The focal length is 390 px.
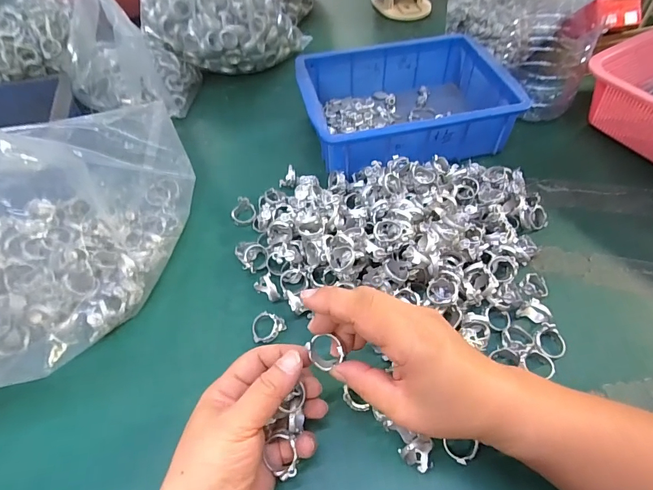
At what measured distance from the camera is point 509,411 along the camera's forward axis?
0.694 feet

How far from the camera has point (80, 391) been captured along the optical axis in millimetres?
323

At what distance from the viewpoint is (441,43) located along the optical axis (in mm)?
512

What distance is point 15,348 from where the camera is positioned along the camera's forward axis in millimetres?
324

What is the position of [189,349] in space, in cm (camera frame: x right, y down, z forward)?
(-11.7, 9.0, 34.1)

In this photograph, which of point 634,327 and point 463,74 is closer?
point 634,327

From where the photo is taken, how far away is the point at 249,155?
49.2 cm

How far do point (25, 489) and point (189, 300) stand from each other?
6.63 inches

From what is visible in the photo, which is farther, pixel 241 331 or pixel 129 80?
pixel 129 80

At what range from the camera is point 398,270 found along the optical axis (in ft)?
1.122

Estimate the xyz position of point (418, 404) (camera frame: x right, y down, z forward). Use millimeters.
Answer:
(52, 89, 215)

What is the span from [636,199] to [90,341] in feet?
1.855

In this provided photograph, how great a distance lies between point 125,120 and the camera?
1.375ft

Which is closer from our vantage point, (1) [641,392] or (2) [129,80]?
(1) [641,392]

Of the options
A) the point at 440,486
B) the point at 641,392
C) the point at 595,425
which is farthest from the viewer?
the point at 641,392

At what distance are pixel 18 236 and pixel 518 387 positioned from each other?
16.53 inches

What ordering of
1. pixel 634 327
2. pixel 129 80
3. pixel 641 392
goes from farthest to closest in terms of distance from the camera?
1. pixel 129 80
2. pixel 634 327
3. pixel 641 392

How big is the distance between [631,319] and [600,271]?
5.2 cm

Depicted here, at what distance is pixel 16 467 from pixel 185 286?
0.566ft

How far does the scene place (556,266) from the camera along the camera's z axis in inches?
14.46

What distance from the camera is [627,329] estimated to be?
0.325 m

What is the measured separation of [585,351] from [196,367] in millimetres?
330

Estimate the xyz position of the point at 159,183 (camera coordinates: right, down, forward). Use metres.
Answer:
(-0.180, -0.067, 0.433)
